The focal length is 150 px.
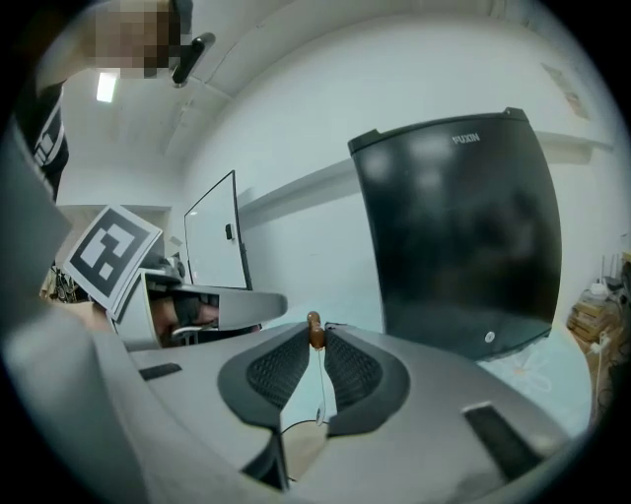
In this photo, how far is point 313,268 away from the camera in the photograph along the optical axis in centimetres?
106.5

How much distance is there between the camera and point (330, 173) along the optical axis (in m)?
0.87

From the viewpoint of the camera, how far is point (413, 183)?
204 mm

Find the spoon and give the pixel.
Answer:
[315,329]

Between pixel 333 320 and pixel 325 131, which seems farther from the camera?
pixel 325 131

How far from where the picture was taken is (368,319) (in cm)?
48.3

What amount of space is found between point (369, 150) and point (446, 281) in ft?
0.86

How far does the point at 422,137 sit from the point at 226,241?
1.23 m

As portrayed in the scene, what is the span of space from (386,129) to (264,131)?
93.2cm

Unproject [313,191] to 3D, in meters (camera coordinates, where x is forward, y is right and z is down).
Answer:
(1.003, -0.022, -0.415)

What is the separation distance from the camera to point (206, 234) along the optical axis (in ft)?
3.96

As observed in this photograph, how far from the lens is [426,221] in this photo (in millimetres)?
203

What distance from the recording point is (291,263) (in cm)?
115.0

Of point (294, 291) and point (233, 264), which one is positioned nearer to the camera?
point (233, 264)

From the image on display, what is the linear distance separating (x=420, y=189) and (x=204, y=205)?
161.5 centimetres

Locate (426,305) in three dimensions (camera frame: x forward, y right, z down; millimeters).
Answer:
(215, 191, 96)

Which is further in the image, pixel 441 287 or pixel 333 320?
pixel 333 320

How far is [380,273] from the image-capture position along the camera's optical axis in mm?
256
